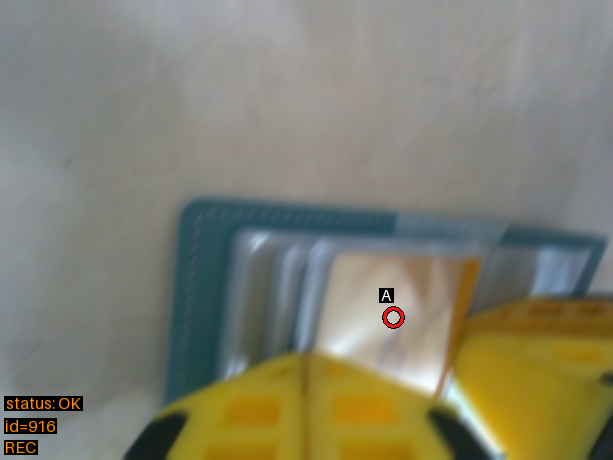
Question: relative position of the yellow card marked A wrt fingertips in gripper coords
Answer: right 1.0 inches, then up 0.3 inches, then forward 0.5 inches

